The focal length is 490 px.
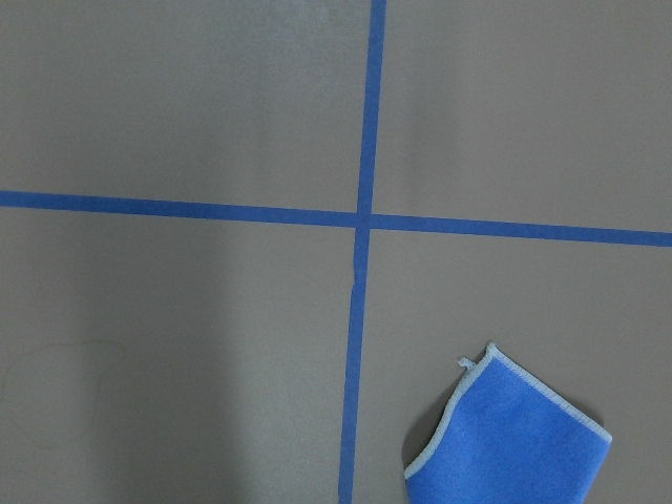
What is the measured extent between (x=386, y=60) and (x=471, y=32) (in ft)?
0.20

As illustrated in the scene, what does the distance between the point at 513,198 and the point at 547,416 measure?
15.7 centimetres

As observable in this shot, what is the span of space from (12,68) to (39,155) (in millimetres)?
56

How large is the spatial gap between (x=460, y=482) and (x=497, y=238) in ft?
0.57

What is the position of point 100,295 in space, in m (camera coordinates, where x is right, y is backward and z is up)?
(-0.155, -0.317, -0.030)

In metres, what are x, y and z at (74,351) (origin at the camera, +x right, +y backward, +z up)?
(-0.173, -0.318, -0.066)

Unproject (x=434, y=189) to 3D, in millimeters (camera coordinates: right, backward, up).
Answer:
(66, -330, 42)

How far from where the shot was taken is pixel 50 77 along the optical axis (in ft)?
1.00

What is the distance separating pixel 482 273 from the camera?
1.108 feet

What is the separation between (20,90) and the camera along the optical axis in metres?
0.30

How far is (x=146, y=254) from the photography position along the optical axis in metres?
0.32

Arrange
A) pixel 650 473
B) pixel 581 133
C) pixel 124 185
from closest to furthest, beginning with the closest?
pixel 124 185 < pixel 581 133 < pixel 650 473

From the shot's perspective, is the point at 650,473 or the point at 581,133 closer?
the point at 581,133

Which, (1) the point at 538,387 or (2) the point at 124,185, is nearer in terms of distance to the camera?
(2) the point at 124,185

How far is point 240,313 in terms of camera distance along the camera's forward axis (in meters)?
0.33

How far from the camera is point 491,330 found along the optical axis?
1.120 ft

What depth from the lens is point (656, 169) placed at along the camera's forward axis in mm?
343

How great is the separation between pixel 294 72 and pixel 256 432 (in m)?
0.24

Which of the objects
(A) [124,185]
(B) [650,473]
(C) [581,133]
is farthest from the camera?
(B) [650,473]

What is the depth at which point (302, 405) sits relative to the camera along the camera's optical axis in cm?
33.3

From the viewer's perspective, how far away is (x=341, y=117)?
12.69 inches

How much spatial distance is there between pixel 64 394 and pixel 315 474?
176 millimetres
